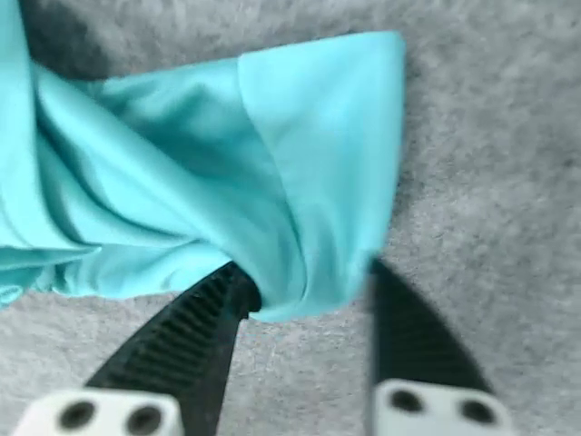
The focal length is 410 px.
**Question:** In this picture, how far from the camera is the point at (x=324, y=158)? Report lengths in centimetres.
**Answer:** Depth: 13.5 centimetres.

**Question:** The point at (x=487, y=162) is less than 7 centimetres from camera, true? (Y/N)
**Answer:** N

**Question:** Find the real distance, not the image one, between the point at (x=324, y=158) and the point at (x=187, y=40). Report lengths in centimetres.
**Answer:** Best guess: 5.6 centimetres.

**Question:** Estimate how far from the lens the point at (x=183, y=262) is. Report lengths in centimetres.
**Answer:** 15.3 centimetres, roughly.

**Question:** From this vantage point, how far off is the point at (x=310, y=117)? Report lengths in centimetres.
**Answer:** Roughly 13.0 centimetres.

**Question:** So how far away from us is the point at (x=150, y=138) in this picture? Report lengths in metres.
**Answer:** It's roughly 0.140 metres from the lens.

